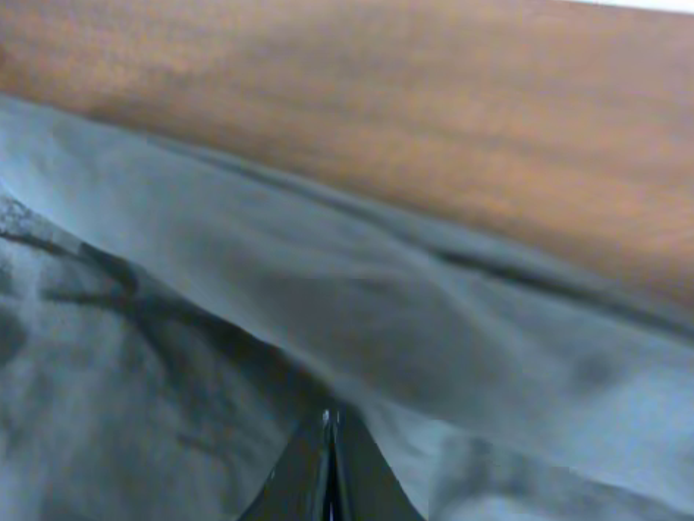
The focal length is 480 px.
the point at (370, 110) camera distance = 10.1 inches
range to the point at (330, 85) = 10.6 inches
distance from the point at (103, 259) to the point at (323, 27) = 7.5 inches
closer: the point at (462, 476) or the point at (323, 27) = The point at (462, 476)
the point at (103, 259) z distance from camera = 7.9 inches
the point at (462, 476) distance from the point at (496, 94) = 7.2 inches
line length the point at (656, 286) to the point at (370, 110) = 6.2 inches
